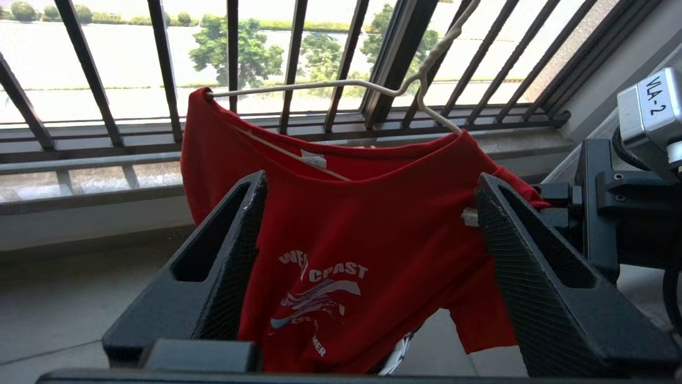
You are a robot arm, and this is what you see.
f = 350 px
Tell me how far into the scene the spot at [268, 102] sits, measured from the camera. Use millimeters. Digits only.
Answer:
899
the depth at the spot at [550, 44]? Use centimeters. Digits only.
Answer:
117.4
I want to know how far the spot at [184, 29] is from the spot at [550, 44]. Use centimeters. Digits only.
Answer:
114.9
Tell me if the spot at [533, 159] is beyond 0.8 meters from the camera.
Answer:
yes
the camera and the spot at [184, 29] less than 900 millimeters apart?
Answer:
yes
